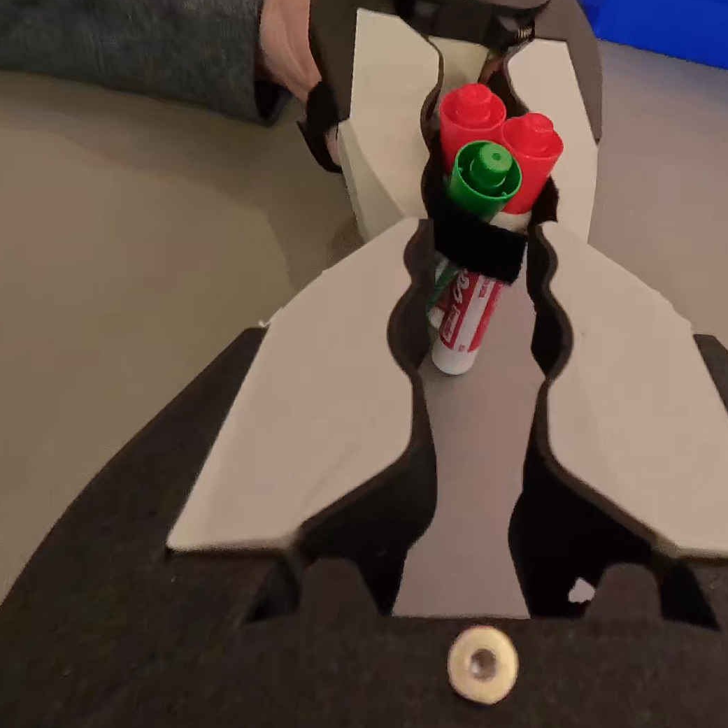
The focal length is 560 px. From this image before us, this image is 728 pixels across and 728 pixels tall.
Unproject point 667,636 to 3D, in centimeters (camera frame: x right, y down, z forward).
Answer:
(2.8, 2.4, 5.1)

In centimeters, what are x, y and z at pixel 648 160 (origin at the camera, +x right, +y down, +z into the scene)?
(17.9, -12.8, 30.9)

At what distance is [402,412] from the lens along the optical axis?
80mm

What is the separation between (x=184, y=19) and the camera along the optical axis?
0.824ft

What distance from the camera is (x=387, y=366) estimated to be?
87mm

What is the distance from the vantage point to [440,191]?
14.8cm

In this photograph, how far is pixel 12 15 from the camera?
266 millimetres

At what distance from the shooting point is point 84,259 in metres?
0.254

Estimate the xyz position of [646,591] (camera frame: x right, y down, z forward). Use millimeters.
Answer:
(30, 23, 57)

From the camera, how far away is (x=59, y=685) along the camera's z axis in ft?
0.205

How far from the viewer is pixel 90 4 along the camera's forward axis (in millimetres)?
256

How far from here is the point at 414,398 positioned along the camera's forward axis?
82mm
